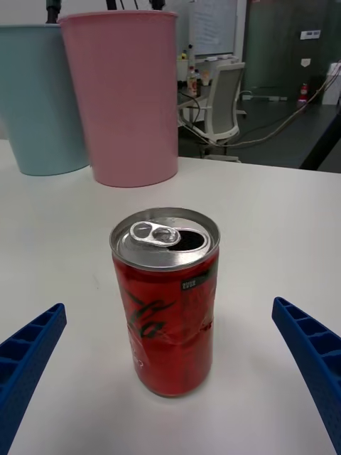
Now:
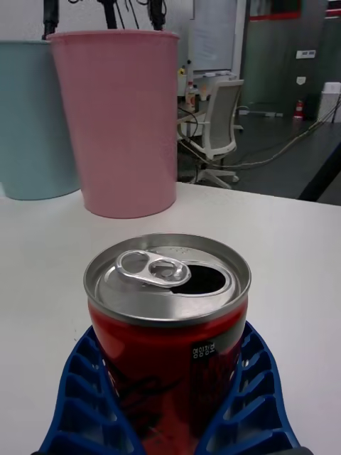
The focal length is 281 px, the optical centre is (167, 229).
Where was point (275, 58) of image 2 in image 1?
[278, 40]
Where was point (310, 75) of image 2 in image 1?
[315, 57]
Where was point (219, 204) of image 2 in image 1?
[218, 173]
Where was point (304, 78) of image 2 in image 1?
[309, 60]
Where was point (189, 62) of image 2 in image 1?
[190, 46]
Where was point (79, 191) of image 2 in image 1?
[89, 167]
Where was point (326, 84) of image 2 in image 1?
[331, 65]
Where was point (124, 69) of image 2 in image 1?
[128, 47]
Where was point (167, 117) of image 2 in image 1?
[167, 92]
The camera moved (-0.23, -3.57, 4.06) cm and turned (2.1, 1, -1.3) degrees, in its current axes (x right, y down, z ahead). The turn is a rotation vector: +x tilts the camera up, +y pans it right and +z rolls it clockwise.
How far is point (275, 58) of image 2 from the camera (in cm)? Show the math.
Same point in image 1: (278, 40)
Lens distortion: too large to triangulate
Estimated depth ≈ 580.2 cm
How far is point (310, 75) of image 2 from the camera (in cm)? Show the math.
Same point in image 1: (315, 57)
Lens distortion: small
Corrected for the turn = (315, 57) rotated by (-2.1, -1, 1.3) degrees = (309, 76)
Shift in x = 309 - 310 = -1 px, too small to triangulate
Estimated depth ≈ 548.5 cm
